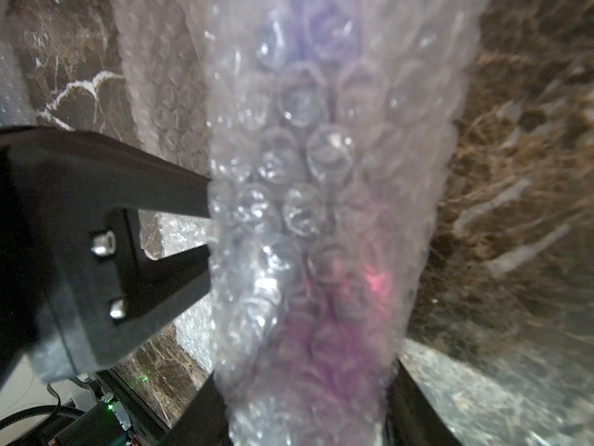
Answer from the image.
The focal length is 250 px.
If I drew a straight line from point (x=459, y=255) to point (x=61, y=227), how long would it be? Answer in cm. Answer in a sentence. Between point (x=459, y=255) and point (x=61, y=227), the distance is 12.2 cm.
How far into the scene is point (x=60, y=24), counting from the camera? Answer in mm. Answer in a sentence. The z-distance from the camera to point (x=60, y=24) is 184 mm.
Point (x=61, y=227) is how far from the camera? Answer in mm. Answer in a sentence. From the lens, point (x=61, y=227) is about 72 mm away.
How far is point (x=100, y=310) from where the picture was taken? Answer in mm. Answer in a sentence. Relative to the camera, point (x=100, y=310) sits at a depth of 82 mm.
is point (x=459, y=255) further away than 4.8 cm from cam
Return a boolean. True
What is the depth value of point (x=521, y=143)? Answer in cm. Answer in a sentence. The depth of point (x=521, y=143) is 6.7 cm.
